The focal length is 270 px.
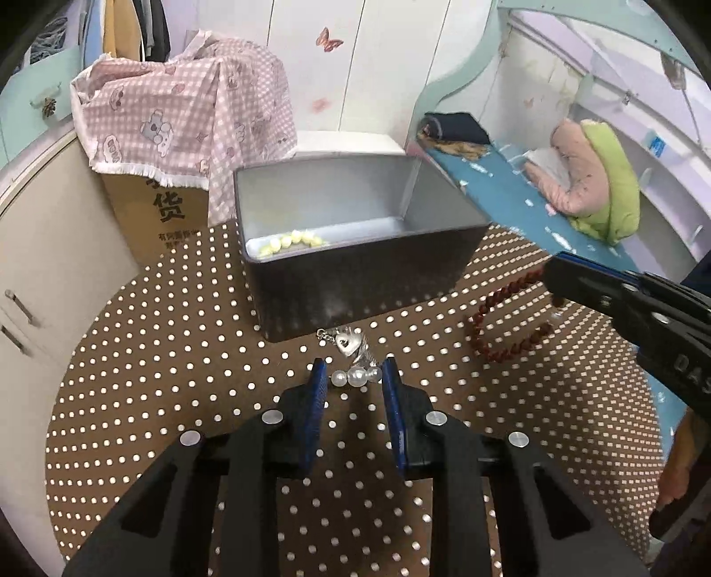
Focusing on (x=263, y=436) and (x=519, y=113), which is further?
(x=519, y=113)

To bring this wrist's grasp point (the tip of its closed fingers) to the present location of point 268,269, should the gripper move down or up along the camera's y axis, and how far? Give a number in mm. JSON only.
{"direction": "up", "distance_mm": 47}

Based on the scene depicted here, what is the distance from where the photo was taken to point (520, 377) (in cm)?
16.4

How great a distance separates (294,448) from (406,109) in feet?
5.098

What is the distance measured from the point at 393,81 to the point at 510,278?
134.6cm

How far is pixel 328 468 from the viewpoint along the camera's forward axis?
0.388 feet

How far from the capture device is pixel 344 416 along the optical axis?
0.137 metres

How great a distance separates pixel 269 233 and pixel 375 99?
1.336 meters

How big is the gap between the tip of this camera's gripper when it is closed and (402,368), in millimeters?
40

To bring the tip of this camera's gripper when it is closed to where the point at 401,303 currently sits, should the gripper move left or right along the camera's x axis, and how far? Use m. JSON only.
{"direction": "right", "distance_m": 0.030}

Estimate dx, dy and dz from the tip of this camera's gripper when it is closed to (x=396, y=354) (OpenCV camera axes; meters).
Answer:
(0.024, 0.000, 0.034)

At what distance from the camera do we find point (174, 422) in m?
0.116

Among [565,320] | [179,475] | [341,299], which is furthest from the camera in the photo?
[565,320]

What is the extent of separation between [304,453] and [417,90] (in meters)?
1.553

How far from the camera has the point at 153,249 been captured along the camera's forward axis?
2.412ft

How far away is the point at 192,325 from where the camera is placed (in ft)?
0.505

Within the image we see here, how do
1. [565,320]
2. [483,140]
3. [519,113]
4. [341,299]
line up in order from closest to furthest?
[341,299], [565,320], [483,140], [519,113]

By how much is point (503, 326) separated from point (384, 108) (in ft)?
4.604

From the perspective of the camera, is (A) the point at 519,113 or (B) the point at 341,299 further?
(A) the point at 519,113

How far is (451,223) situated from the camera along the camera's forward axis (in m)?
0.185

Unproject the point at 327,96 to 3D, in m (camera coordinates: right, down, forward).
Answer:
(-0.146, -0.985, 1.071)

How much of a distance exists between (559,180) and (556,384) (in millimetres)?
1382

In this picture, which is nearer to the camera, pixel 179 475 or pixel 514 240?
pixel 179 475

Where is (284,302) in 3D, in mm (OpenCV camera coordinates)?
(-36, 2, 132)

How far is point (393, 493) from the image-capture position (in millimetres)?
114

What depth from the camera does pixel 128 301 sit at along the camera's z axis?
153 millimetres

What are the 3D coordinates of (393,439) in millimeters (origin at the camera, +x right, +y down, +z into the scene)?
(12, 46, 81)
